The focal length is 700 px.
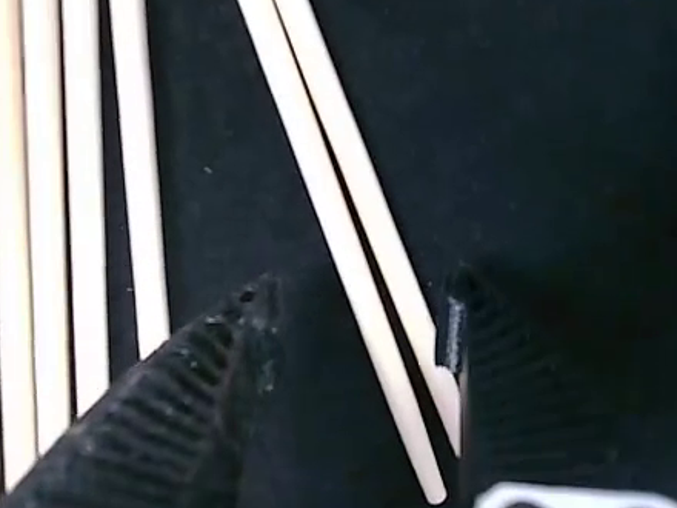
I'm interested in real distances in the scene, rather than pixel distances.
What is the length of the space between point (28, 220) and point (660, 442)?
0.448 feet

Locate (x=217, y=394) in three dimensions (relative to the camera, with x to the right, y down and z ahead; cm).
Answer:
(-1.7, 2.0, 10.0)

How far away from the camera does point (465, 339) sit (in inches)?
4.42

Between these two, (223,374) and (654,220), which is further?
(654,220)

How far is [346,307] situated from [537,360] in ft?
0.147

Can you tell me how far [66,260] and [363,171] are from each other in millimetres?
58

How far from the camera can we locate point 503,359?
0.345ft

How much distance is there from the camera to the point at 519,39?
0.130 metres

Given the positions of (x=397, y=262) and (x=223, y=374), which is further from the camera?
(x=397, y=262)

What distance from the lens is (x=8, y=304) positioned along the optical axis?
0.422 ft

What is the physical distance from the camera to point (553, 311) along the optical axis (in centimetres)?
14.5

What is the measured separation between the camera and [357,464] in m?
0.148

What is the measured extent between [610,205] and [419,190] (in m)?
0.039

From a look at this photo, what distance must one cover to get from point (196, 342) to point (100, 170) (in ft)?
0.128

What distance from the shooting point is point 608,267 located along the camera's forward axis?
0.469ft

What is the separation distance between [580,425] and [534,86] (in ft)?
0.220

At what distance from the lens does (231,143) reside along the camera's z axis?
0.422 ft

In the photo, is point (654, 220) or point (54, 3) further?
point (654, 220)

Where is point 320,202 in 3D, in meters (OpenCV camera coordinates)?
(-0.003, -0.010, 0.134)

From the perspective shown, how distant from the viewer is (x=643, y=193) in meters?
0.140

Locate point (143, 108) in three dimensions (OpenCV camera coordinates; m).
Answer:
(-0.035, -0.026, 0.123)
